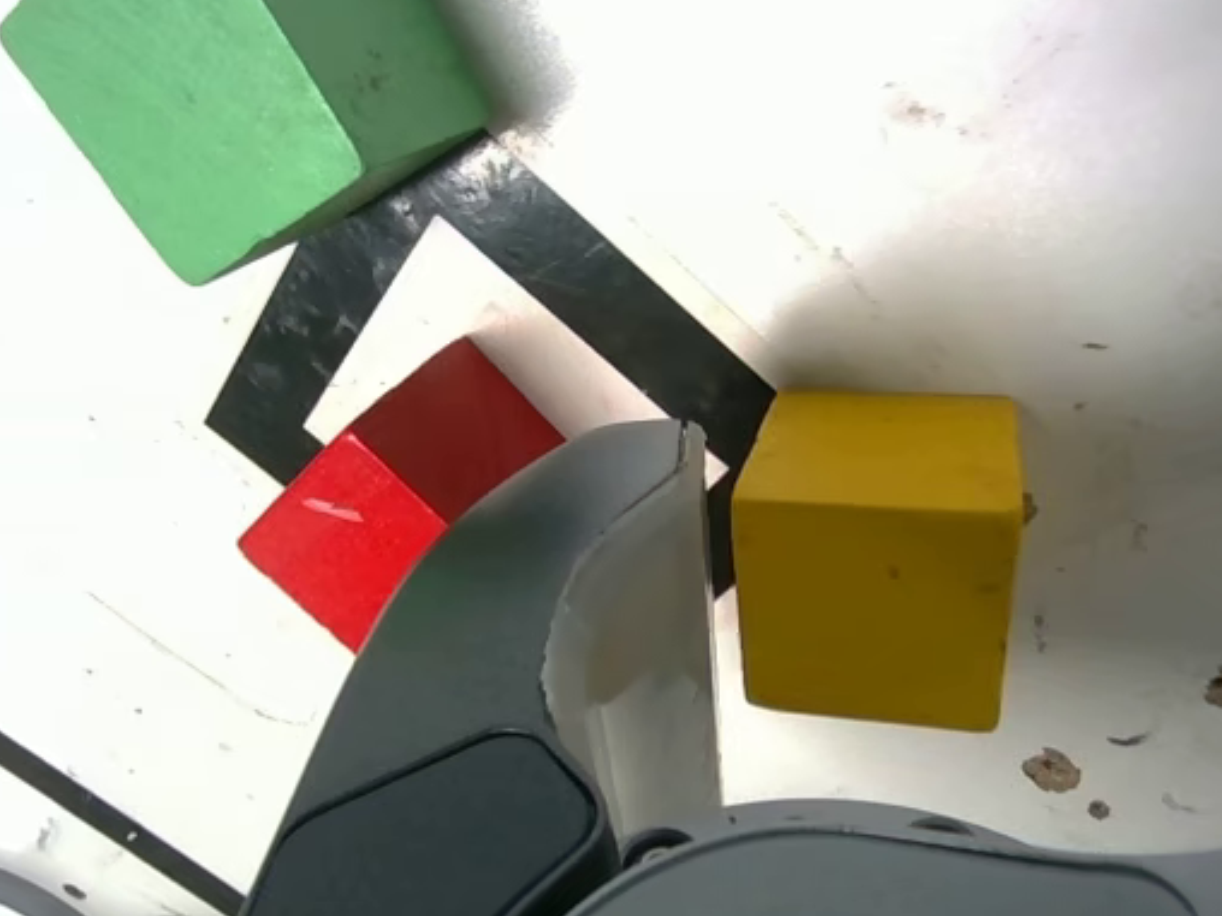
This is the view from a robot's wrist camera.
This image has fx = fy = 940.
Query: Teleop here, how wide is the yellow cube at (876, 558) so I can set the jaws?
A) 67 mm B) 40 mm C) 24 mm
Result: B)
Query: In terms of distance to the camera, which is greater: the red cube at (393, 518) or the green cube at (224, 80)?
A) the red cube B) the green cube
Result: A)
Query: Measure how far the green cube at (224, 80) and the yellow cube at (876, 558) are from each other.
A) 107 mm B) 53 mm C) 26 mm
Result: A)
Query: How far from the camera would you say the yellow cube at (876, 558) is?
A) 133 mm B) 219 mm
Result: A)
